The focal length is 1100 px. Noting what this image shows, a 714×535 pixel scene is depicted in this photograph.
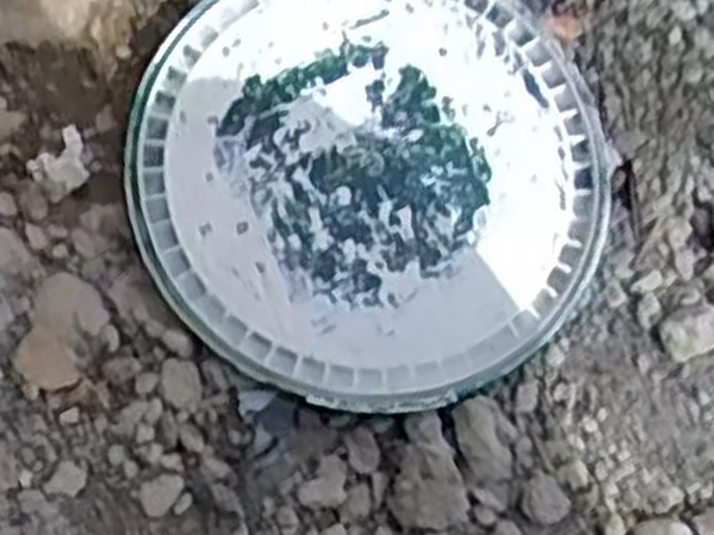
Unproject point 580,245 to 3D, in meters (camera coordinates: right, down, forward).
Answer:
(0.141, -0.014, 0.709)

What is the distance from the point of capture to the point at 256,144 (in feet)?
2.265

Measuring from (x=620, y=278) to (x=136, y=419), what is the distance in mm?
323

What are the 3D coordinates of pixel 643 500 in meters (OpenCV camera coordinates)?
(0.175, 0.143, 0.683)

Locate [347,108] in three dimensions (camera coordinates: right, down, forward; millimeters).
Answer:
(-6, -101, 704)

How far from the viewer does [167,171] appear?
681 mm

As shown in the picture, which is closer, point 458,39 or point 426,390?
point 426,390

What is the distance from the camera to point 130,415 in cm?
65.8

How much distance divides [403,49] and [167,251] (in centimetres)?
20.4

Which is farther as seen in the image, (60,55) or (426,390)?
(60,55)

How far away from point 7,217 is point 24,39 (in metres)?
0.119

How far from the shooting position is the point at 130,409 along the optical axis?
25.93 inches

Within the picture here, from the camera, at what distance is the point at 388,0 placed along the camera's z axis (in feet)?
2.398

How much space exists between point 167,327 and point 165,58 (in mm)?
177

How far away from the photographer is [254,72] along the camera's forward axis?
0.703m

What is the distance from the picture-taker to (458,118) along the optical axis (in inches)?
28.06

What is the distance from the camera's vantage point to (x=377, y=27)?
725 millimetres

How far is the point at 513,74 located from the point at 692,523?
30.3 cm

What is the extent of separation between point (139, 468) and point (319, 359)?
0.127 meters

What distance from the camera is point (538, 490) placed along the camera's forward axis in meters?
0.679
